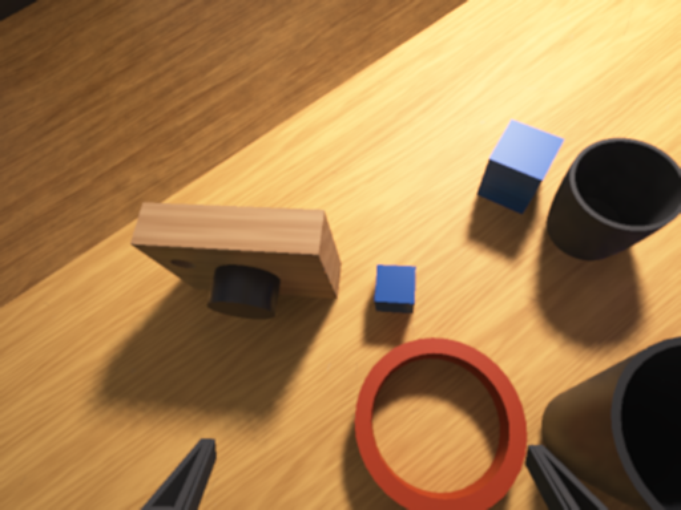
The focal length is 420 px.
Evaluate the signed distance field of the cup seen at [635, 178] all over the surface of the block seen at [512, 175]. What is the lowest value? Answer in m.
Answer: 0.010 metres
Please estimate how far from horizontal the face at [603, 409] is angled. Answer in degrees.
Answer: 85 degrees
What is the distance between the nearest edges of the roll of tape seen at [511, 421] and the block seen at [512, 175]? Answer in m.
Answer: 0.109 metres
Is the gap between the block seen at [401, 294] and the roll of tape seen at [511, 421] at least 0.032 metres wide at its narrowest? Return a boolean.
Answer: false
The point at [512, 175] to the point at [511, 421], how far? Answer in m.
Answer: 0.149 metres
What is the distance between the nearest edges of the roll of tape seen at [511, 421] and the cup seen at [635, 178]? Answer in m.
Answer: 0.093 metres
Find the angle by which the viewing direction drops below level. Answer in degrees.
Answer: 67 degrees
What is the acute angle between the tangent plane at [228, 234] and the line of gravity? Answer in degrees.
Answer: 90 degrees
